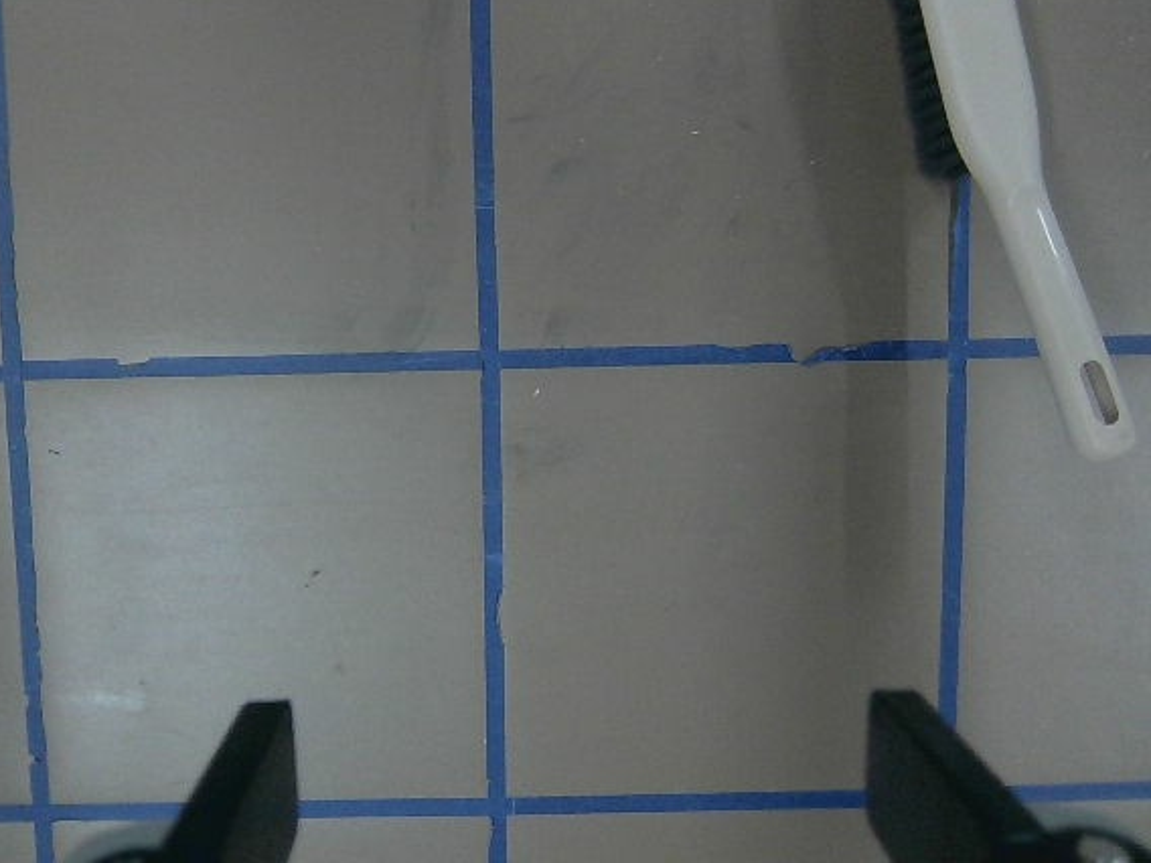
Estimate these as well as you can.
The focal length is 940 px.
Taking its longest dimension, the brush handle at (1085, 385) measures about 122 mm.
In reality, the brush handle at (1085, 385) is 24 mm wide.
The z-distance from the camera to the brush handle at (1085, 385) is 395 mm.
